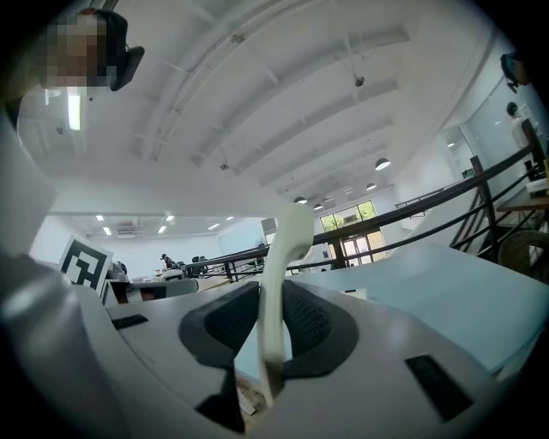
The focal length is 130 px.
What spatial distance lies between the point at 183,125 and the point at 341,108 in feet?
13.09

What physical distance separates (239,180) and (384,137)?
605.2cm

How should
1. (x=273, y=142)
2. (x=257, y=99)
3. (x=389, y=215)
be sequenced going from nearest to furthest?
(x=389, y=215), (x=257, y=99), (x=273, y=142)

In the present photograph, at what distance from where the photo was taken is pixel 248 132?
10.290 feet

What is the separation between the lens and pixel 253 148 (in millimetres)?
3851

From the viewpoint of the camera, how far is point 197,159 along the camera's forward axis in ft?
11.04

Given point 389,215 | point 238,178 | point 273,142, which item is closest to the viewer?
point 389,215

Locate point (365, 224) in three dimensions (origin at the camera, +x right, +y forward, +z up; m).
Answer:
(0.664, 0.823, -0.052)

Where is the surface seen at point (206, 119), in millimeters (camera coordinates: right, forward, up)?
(-1508, 2299, 2178)

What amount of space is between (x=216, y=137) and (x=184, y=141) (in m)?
0.81

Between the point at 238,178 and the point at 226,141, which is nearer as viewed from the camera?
the point at 226,141

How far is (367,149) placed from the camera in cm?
441.4

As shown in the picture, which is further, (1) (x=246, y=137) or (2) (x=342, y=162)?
(2) (x=342, y=162)

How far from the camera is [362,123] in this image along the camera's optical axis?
3.21 meters

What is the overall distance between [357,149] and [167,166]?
6.66m

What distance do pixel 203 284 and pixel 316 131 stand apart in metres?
4.73

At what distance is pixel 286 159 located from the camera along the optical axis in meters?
4.73

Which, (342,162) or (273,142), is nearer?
(273,142)

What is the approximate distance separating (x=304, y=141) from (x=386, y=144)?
371.7 cm

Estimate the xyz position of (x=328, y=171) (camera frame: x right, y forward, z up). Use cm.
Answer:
(246.8, 549.2, 206.4)

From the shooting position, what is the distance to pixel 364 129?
3446 millimetres

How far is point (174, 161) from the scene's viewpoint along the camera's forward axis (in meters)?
3.02

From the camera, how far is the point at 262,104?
2.21m
